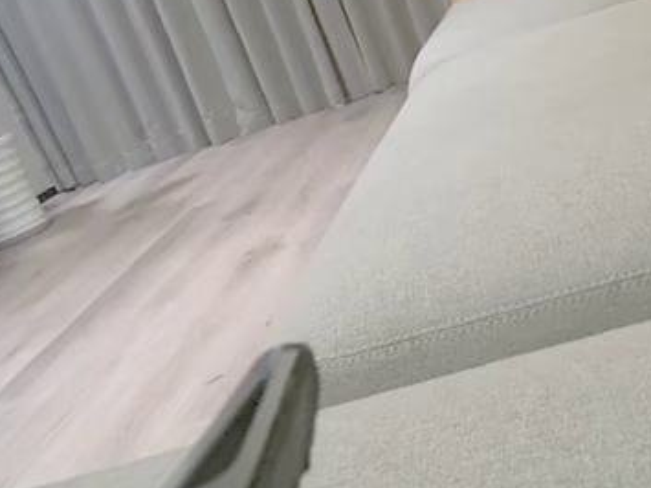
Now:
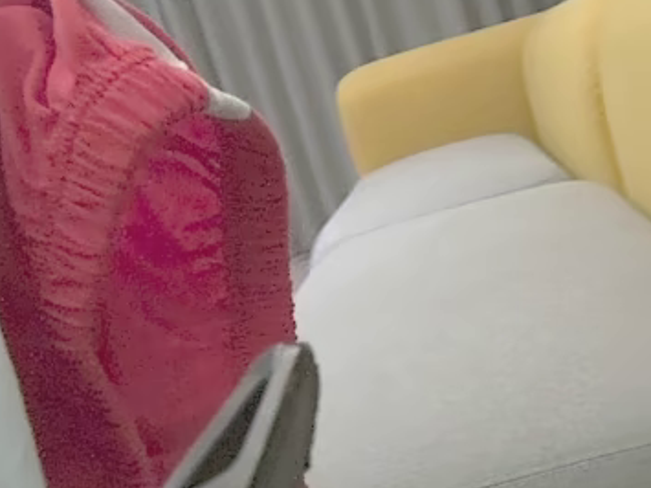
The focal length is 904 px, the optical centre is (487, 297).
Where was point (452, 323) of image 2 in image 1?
[564, 130]
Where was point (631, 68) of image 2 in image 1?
out of view
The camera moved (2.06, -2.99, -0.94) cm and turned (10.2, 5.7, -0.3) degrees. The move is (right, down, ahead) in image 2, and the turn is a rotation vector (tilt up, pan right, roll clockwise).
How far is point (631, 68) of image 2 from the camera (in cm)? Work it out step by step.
Match in image 1: out of view, so can't triangulate
Depth by eye ≈ 128.8 cm
